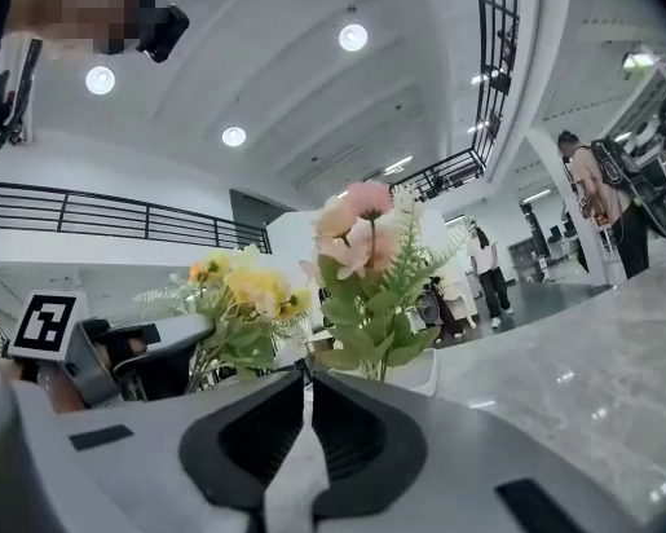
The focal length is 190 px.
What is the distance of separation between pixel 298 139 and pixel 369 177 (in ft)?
11.244

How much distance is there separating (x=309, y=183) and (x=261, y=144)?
245.2 centimetres

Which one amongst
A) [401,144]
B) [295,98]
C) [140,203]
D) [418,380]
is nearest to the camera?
[418,380]

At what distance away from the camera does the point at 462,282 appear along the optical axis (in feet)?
9.774

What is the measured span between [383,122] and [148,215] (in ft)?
21.507

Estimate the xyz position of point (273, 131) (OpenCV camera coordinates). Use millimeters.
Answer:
(-1569, -3782, 4657)

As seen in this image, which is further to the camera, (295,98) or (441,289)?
(295,98)

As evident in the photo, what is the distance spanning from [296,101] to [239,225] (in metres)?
3.533

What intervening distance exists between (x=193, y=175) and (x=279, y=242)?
2.738 metres

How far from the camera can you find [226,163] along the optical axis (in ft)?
15.146

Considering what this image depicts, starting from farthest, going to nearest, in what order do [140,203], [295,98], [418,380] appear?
1. [295,98]
2. [140,203]
3. [418,380]

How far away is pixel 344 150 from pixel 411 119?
7.835ft

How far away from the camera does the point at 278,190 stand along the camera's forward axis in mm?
6364

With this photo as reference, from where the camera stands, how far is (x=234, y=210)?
4592 mm

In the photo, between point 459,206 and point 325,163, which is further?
point 325,163

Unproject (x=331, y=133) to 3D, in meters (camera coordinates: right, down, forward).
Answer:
(0.035, -4.031, 5.324)

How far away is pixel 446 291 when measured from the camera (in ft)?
9.797

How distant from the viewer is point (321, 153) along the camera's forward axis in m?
5.964

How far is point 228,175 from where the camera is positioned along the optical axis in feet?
15.219

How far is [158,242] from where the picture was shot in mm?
2571

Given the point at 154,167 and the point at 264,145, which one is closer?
the point at 154,167

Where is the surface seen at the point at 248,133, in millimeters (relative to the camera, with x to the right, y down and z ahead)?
(-2187, -3625, 4413)

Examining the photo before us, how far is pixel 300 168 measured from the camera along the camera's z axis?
6.349 metres
